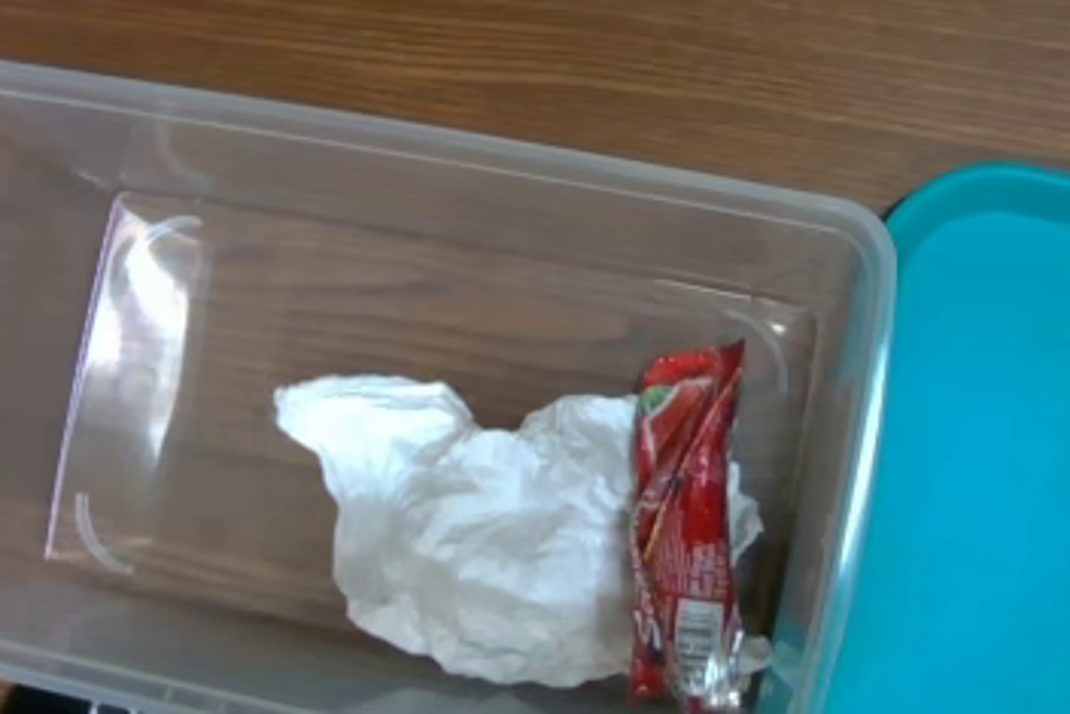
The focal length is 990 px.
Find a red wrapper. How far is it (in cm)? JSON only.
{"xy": [691, 384], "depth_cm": 35.9}
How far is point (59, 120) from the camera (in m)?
0.32
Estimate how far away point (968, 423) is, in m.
0.38
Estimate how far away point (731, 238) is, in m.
0.32
